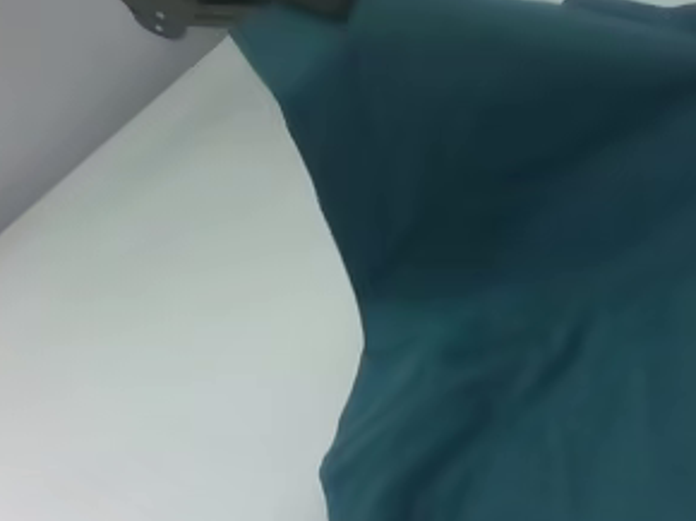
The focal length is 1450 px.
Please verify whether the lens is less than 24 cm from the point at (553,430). no
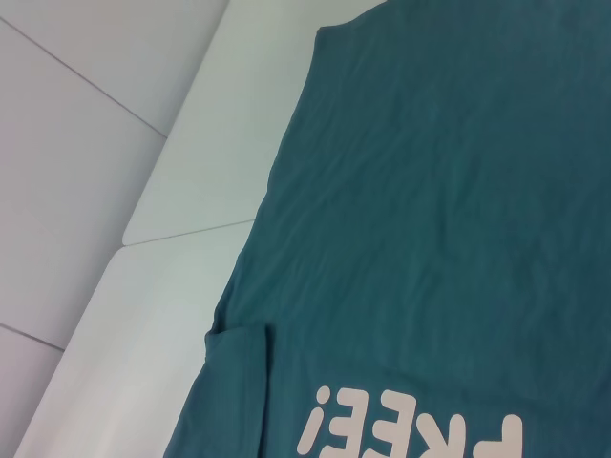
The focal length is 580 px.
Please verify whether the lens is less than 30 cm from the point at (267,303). no
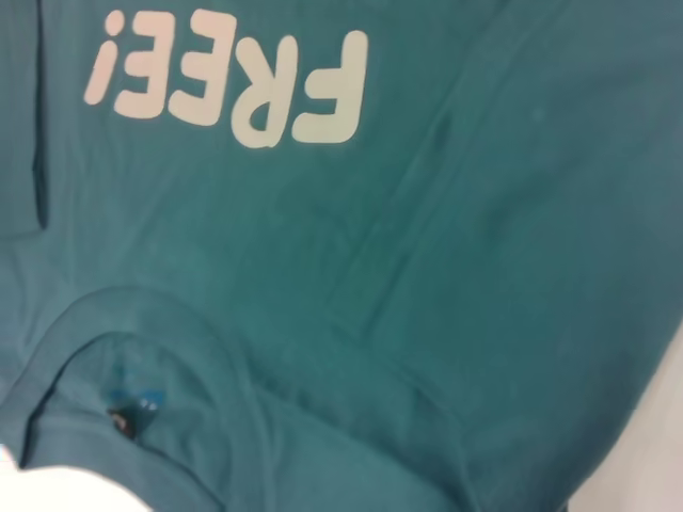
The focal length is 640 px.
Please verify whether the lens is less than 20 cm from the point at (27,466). no
